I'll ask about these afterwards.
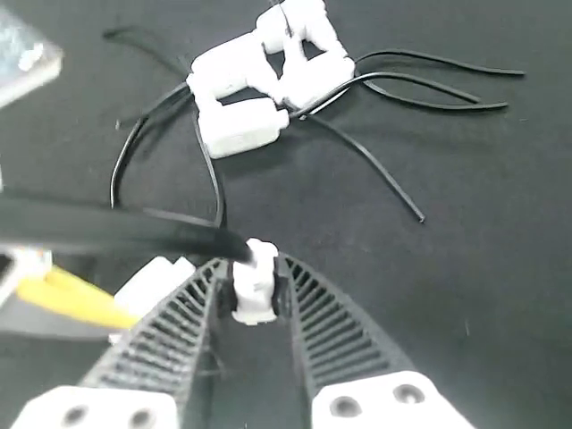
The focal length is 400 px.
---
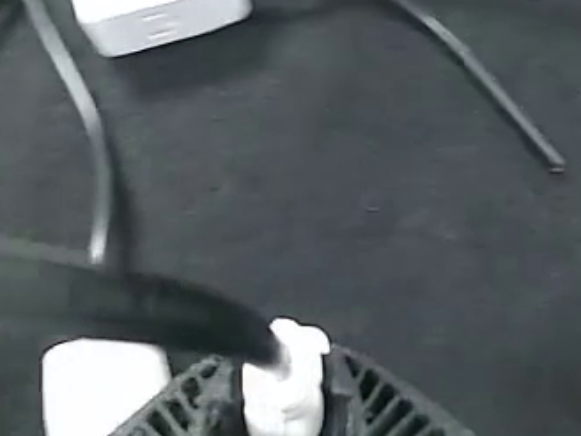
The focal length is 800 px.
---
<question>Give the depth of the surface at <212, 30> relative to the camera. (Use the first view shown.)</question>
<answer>33.7 cm</answer>
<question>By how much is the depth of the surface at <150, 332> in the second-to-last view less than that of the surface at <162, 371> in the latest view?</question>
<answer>12.8 cm</answer>
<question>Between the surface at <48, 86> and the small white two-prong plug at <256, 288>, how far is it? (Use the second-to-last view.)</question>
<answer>29.4 cm</answer>
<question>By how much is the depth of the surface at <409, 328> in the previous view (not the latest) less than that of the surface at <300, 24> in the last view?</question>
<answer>5.0 cm</answer>
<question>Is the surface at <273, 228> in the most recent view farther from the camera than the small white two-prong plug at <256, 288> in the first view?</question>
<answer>yes</answer>
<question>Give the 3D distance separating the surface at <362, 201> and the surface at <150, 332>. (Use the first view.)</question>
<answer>18.7 cm</answer>
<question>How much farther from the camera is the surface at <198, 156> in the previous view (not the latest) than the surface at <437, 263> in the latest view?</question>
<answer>4.9 cm</answer>
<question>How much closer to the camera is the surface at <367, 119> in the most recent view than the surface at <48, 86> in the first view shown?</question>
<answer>6.9 cm</answer>
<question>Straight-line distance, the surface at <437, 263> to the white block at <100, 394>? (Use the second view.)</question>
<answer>10.0 cm</answer>
